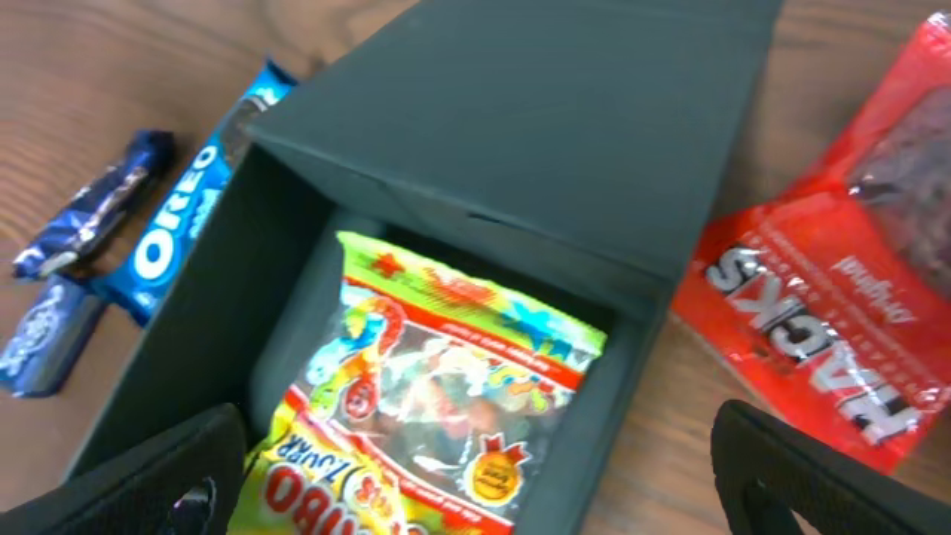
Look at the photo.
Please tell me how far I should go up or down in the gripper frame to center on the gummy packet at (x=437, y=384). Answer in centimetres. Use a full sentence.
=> In the tool frame, the vertical correction needed to align with the gummy packet at (x=437, y=384) is 7.1 cm down.
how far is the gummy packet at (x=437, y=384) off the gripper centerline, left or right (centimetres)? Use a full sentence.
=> The off-center distance of the gummy packet at (x=437, y=384) from the gripper centerline is 1.6 cm left.
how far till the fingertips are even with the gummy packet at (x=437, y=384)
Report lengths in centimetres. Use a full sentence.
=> Only counting the approach direction, the gummy packet at (x=437, y=384) is forward of the fingertip plane by 10.8 cm.
